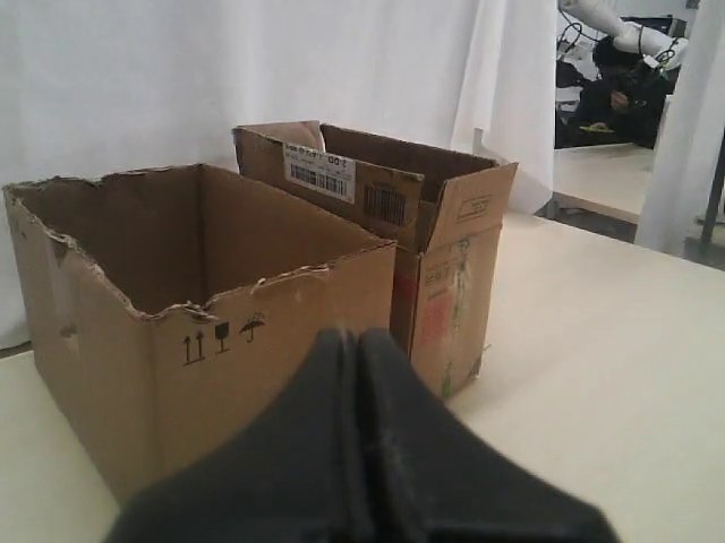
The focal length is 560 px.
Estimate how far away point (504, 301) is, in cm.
83.2
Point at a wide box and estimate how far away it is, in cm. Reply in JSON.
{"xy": [182, 287], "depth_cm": 71.6}
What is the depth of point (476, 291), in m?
0.57
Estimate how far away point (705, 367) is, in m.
0.68
